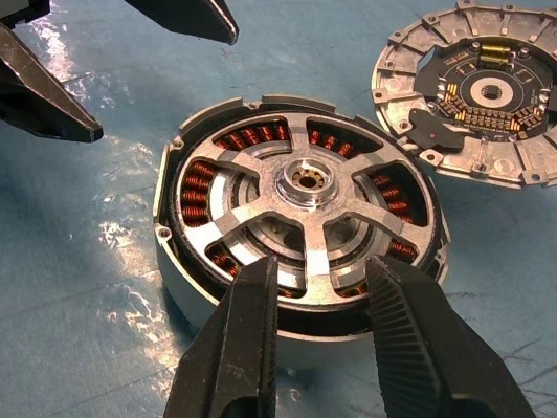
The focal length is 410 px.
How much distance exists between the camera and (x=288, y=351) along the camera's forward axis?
0.347ft

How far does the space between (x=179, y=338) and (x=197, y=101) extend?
0.112m

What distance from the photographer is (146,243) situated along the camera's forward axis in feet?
0.486

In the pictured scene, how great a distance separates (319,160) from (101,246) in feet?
0.271

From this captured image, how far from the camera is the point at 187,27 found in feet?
0.512

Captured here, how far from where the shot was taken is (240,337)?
0.068 metres

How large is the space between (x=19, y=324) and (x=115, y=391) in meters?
0.038

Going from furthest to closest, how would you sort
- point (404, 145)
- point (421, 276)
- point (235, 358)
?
point (404, 145) → point (421, 276) → point (235, 358)

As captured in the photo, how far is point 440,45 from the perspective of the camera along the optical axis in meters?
0.177

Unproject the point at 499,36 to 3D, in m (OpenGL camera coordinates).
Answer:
(0.093, 0.072, -0.174)

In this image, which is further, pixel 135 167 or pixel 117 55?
pixel 117 55

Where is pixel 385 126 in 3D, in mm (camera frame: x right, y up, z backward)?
(42, 32, -161)

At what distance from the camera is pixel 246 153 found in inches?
5.64

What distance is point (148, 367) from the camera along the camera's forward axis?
0.124 m

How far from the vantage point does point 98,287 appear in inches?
5.35

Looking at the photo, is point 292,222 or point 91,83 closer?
point 292,222

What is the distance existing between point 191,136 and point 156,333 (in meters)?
0.066

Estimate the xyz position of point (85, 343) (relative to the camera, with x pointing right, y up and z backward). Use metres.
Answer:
(-0.060, -0.042, -0.126)

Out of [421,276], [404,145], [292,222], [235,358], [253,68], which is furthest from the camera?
[253,68]

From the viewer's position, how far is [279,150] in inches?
5.80

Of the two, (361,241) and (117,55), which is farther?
(117,55)

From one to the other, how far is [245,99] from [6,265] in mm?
123

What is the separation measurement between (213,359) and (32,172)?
130 millimetres
